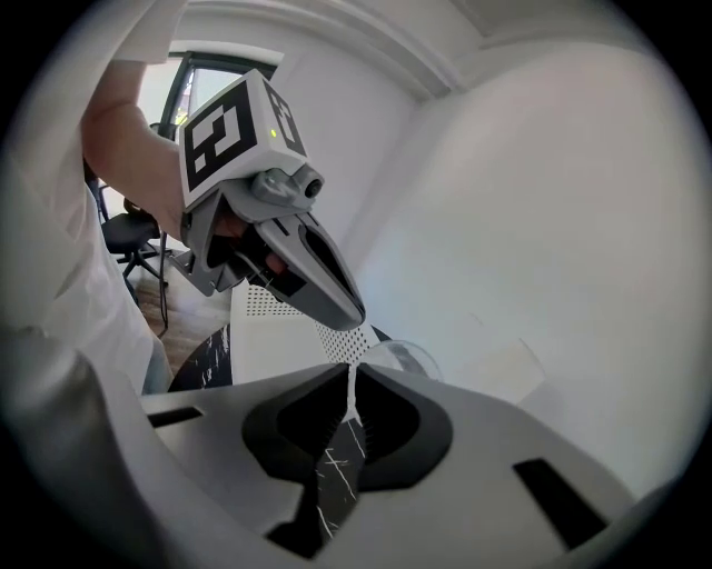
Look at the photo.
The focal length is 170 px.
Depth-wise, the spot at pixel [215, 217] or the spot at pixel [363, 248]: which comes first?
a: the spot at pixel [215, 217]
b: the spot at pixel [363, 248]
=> a
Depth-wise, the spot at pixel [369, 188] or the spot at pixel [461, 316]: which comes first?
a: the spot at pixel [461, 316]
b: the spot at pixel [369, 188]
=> a
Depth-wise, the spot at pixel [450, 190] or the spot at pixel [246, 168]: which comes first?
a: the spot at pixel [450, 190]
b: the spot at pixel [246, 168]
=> b
